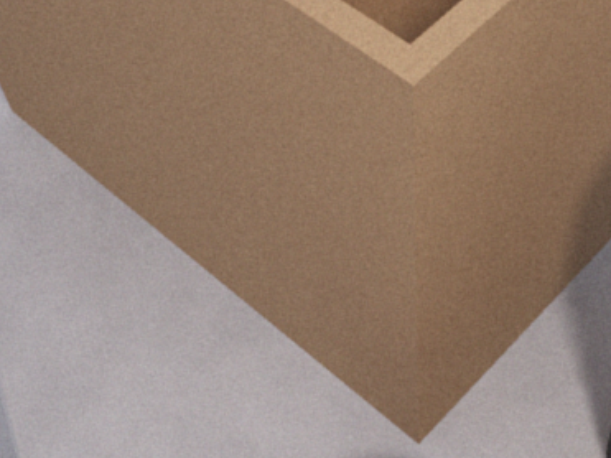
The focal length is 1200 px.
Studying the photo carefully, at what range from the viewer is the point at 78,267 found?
53.6 cm

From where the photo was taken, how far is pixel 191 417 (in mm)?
491

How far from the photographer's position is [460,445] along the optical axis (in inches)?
18.66

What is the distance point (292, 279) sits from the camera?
0.454 meters

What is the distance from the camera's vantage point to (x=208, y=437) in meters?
0.486

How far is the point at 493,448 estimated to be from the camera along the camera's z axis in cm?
47.2

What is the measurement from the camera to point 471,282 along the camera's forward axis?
0.412 meters

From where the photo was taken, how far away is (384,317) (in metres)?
0.411

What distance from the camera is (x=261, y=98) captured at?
1.197 feet
